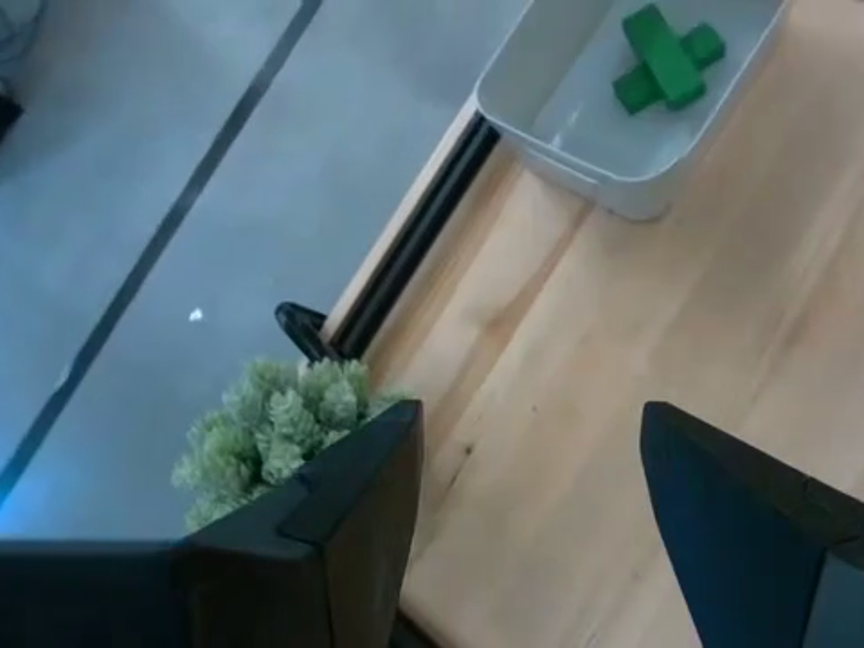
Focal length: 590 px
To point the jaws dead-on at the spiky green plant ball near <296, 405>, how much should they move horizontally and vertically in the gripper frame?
To line the gripper up with the spiky green plant ball near <296, 405> in its own frame, it should move 4.4 inches left and 3.4 inches down.
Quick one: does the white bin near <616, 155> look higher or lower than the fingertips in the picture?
The white bin near <616, 155> is higher in the picture.
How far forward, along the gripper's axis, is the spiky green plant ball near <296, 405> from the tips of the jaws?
7.0 inches ahead.
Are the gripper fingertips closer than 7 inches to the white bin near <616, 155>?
No.
